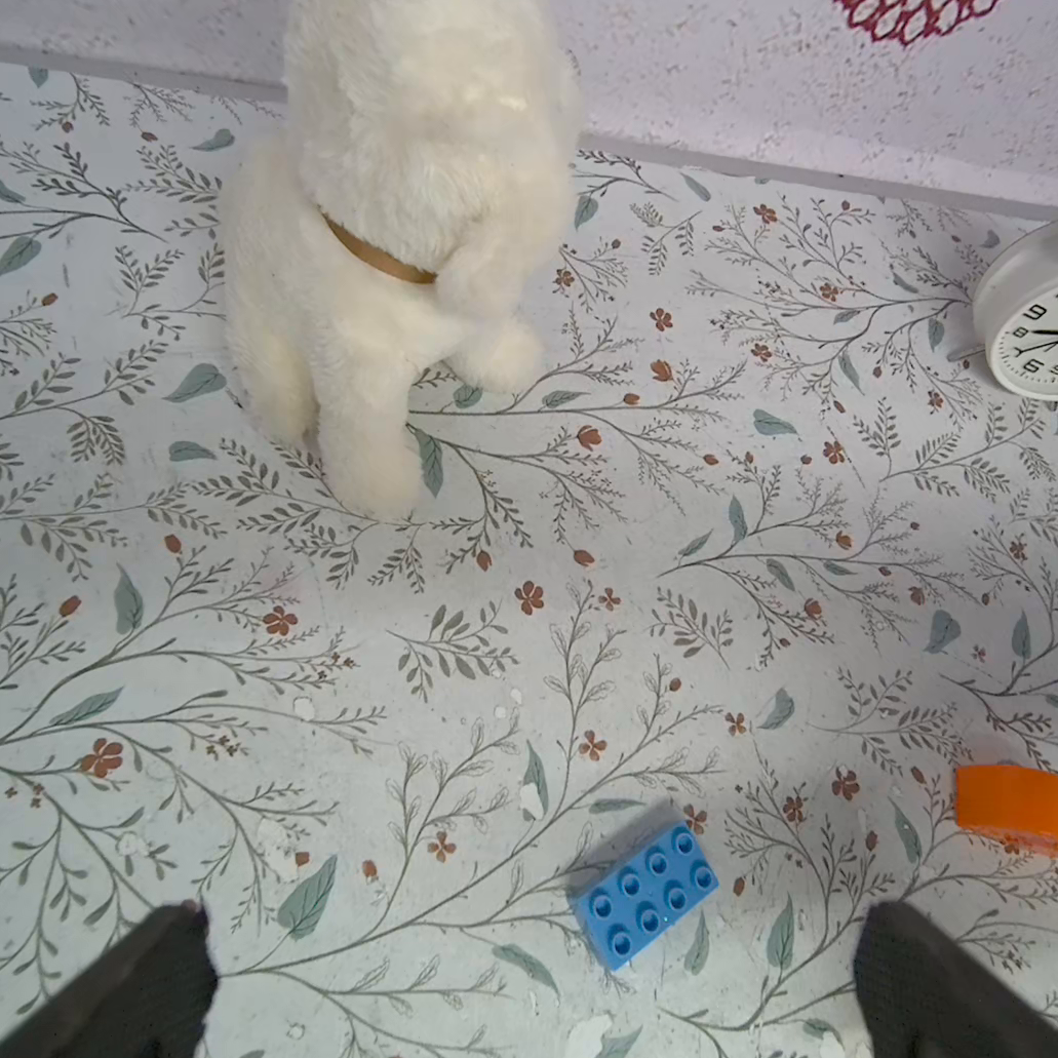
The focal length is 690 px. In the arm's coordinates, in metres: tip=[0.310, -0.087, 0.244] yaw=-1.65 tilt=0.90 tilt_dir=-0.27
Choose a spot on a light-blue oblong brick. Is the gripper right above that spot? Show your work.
Light-blue oblong brick: pixel (644, 892)
Spot straight below the gripper: (428, 889)
Gap right in the image ≈ 0.097 m
Gap up in the image ≈ -0.001 m
Image right, in the arm's axes = (cos(yaw), sin(yaw)) = (cos(-1.65), sin(-1.65)) = (-0.079, -0.997)
Image up, in the arm's axes = (-sin(yaw), cos(yaw)) = (0.997, -0.079)
Move = gap right × image right + gap up × image up = 0.097 × (-0.079, -0.997) + (-0.001) × (0.997, -0.079) = (-0.009, -0.097) m
New position = tip + move = (0.310, -0.087) + (-0.009, -0.097) = (0.301, -0.184) m
Distance to move = √((-0.009)² + (-0.097)²) = 0.097 m
Lined up (within 0.02 m)? 0.097 ≥ 0.02, so no
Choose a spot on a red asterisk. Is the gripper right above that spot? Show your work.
Red asterisk: pixel (1018, 809)
Spot straight below the gripper: (428, 889)
Gap right in the image ≈ 0.303 m
Gap up in the image ≈ 0.035 m
Image right, in the arm's axes = (cos(yaw), sin(yaw)) = (cos(-1.65), sin(-1.65)) = (-0.079, -0.997)
Image up, in the arm's axes = (-sin(yaw), cos(yaw)) = (0.997, -0.079)
Move = gap right × image right + gap up × image up = 0.303 × (-0.079, -0.997) + 0.035 × (0.997, -0.079) = (0.011, -0.305) m
New position = tip + move = (0.310, -0.087) + (0.011, -0.305) = (0.321, -0.392) m
Distance to move = √(0.011² + (-0.305)²) = 0.305 m
Lined up (within 0.02 m)? 0.305 ≥ 0.02, so no
